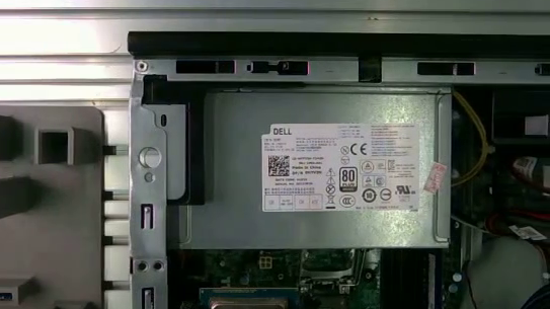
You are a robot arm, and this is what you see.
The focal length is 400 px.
Question: Does the white label at (334, 165) fit in 70 mm of space side to side?
Answer: yes

Question: How much length does the white label at (334, 165) have?
Answer: Around 76 mm, longest side.

